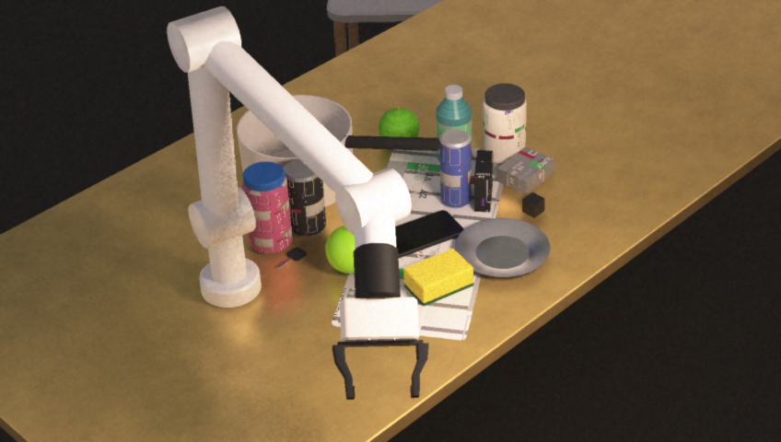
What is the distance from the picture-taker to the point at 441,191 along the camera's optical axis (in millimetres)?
2520

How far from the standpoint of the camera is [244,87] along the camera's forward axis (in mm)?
2037

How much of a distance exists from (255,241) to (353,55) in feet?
2.131

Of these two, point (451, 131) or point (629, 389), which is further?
point (629, 389)

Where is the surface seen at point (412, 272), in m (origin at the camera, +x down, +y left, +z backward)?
(0.081, -0.034, -2.330)

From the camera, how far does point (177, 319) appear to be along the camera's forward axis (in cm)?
231.7

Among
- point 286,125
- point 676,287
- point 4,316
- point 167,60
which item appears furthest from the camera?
point 167,60

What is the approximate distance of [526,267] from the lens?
2372mm

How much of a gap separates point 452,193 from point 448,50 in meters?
0.537

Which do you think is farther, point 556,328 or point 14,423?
point 556,328

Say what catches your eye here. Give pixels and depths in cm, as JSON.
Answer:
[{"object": "sponge", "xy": [438, 277], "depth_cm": 231.6}, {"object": "key", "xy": [294, 256], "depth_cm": 243.0}]

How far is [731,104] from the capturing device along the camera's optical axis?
275.4 cm

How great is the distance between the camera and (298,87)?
285.7 centimetres

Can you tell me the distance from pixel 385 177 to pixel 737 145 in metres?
0.886

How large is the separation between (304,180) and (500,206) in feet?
1.167

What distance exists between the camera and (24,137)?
397.7 centimetres

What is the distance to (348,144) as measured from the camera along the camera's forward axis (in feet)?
8.213

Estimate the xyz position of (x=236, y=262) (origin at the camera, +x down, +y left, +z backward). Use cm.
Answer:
(6.6, 24.3, -230.9)
